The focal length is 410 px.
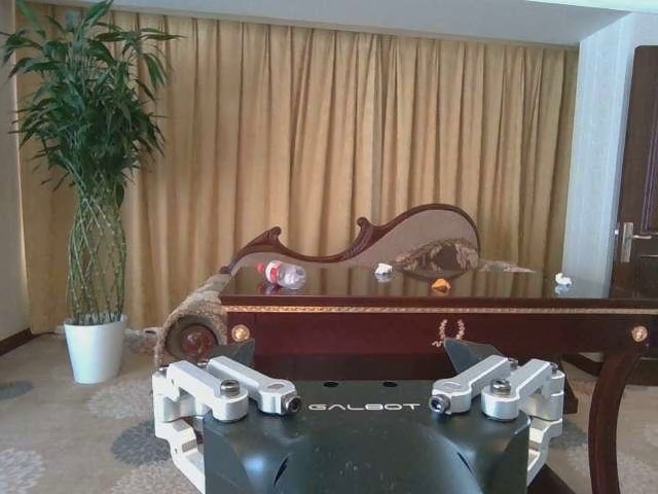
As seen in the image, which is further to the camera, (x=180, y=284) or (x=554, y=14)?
(x=180, y=284)

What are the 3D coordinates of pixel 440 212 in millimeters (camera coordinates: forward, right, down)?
(2675, 724, -261)

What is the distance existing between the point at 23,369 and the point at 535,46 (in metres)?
4.301

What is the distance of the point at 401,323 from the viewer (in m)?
1.043

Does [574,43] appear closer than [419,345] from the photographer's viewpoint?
No

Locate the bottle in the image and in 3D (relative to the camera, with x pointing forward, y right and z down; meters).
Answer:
[283, 274], at (1.051, -0.123, 0.057)

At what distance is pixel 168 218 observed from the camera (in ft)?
9.714

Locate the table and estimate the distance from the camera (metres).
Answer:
[411,310], 1.036 metres

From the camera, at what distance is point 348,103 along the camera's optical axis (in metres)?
3.064

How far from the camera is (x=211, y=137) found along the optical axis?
2.965 m

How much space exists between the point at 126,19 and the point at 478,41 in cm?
261.4

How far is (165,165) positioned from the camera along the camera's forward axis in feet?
9.647

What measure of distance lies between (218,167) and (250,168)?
9.14 inches

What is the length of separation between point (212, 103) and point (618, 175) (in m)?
2.740

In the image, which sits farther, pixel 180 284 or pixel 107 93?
pixel 180 284

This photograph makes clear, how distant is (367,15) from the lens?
2.651m

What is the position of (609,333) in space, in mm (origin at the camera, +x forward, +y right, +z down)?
(1107, 766, 225)

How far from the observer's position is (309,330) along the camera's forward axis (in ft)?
3.348

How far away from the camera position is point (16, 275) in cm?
281.3
